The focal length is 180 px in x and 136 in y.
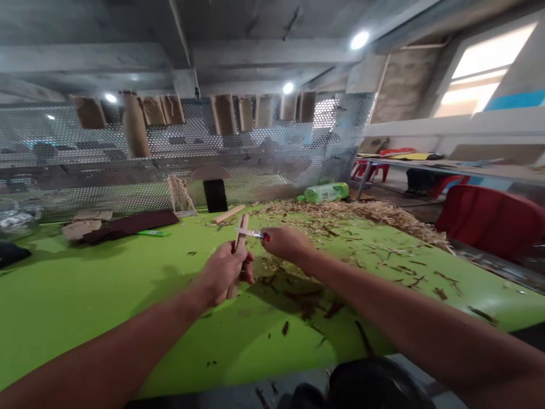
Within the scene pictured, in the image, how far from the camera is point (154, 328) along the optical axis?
189 mm

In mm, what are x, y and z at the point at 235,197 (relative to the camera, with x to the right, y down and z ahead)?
(-180, -47, 856)

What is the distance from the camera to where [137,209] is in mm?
677

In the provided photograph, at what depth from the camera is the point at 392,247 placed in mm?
519

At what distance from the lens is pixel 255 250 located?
1.541ft

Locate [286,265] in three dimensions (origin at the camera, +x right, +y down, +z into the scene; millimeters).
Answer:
(29, 182, 421)

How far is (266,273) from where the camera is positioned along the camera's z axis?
390 millimetres

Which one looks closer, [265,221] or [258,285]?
[258,285]

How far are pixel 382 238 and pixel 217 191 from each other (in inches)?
21.83

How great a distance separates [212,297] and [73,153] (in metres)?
3.32

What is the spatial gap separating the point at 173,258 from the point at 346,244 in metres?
0.45

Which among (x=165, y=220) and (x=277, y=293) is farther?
(x=165, y=220)

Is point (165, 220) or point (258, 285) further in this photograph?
point (165, 220)

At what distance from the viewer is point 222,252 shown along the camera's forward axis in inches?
12.04

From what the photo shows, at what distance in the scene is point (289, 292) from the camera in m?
0.35

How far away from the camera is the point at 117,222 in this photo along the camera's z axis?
559 mm

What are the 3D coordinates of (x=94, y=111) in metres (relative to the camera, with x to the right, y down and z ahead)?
(-0.490, -0.345, 0.412)

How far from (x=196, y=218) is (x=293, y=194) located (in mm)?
483

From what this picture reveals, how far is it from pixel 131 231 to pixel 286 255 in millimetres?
515

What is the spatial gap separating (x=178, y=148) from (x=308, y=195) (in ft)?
18.48

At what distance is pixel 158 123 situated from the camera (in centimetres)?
49.9
